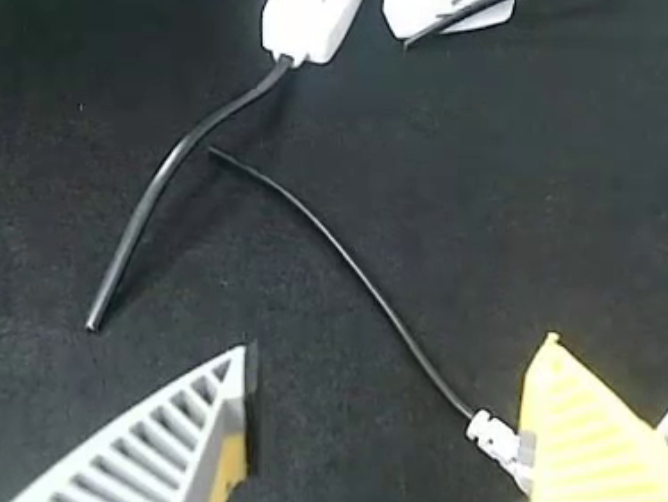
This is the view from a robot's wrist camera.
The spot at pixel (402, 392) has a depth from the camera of 23.7 centimetres.
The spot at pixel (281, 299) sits 25.0 centimetres from the camera.
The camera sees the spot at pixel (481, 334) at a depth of 24.8 centimetres.
